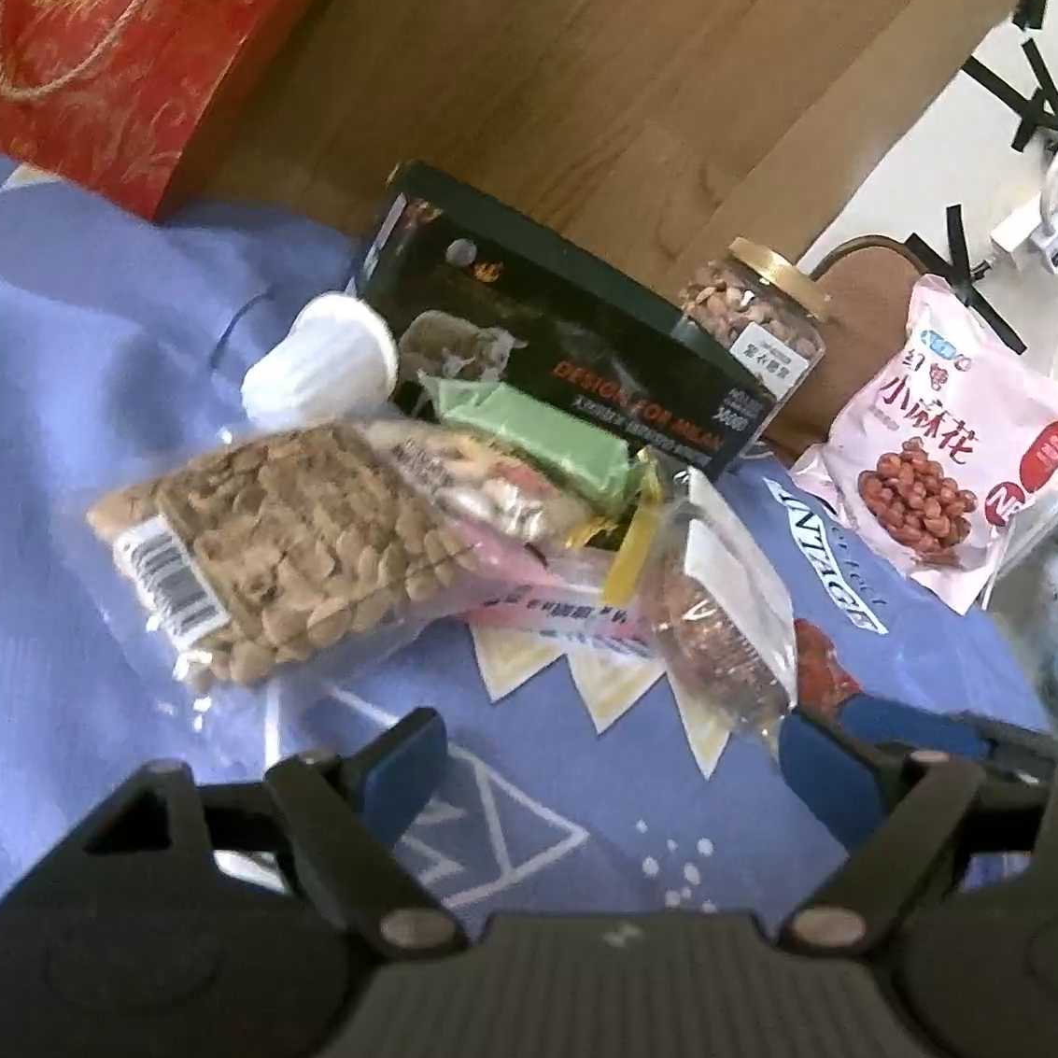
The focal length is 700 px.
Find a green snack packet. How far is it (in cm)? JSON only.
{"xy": [586, 458], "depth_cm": 23.8}
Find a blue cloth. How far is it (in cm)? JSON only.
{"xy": [42, 339], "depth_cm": 15.6}
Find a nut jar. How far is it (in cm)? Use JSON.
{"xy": [753, 302], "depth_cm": 43.9}
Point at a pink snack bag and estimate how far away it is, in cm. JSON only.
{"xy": [934, 458], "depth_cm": 54.4}
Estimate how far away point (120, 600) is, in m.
0.129
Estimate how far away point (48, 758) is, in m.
0.094
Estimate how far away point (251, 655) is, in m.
0.136
